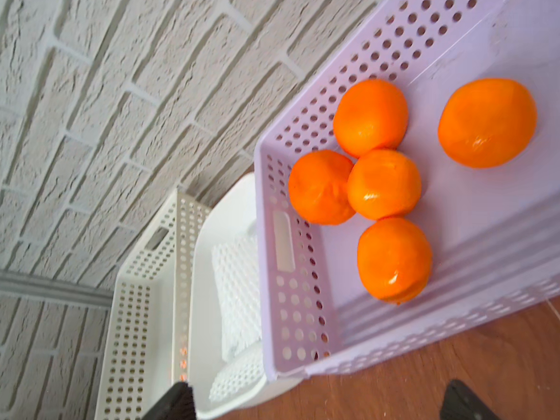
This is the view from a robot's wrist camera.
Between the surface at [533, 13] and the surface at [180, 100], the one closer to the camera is the surface at [533, 13].
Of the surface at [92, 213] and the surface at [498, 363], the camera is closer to the surface at [498, 363].
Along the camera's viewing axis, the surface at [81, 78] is 0.480 m out.
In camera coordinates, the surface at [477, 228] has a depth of 0.227 m.
